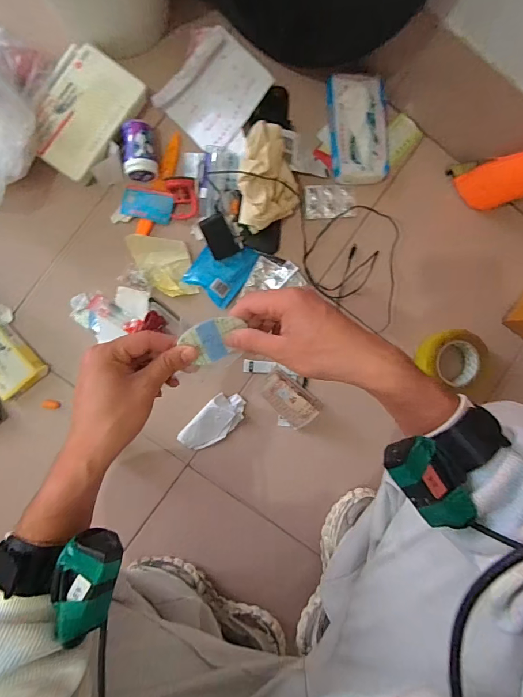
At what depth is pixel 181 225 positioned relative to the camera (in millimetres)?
680

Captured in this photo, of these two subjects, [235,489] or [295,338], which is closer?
[295,338]

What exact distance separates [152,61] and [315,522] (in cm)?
86.5

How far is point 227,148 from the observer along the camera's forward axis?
65.4 centimetres

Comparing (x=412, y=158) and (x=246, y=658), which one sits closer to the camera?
(x=246, y=658)

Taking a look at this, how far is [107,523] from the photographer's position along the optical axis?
2.251 ft

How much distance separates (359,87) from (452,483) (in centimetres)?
65.2

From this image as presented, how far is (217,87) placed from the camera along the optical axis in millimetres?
639

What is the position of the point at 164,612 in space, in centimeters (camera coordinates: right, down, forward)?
(-12.4, 33.5, 49.6)

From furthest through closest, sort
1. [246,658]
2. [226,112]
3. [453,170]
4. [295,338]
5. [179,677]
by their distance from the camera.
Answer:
[453,170] > [226,112] > [246,658] > [179,677] > [295,338]

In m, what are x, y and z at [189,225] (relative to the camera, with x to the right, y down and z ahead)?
(-0.126, -0.215, 0.681)

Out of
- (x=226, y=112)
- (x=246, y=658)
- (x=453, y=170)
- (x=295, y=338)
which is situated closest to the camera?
(x=295, y=338)

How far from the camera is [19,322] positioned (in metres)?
0.664

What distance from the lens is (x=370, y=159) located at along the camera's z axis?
0.667 m

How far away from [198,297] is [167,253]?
0.301 ft

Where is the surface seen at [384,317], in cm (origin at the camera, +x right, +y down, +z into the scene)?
(22.3, -5.6, 70.5)

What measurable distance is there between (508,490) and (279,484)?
0.474 metres

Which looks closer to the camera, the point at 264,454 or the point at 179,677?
the point at 179,677

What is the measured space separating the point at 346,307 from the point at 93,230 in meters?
0.464

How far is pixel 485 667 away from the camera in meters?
0.313

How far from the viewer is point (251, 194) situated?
609 millimetres

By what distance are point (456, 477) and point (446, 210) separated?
1.993ft

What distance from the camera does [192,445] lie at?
0.681 m
